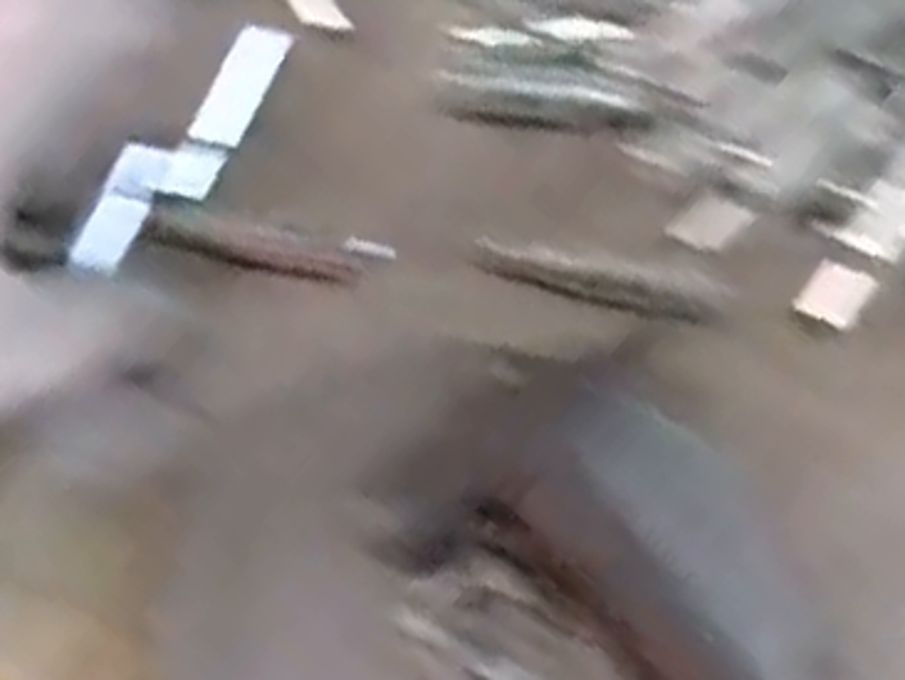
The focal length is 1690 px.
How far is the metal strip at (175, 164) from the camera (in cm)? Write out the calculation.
Endpoints: (67, 264), (294, 40)
Real size ≈ 7.5 cm
Size in the image = √((294 - 67)² + (264 - 40)²) = 319 px
Depth = focal length × real size / size in the image = 1690 × 7.5 / 319 = 39.7 cm
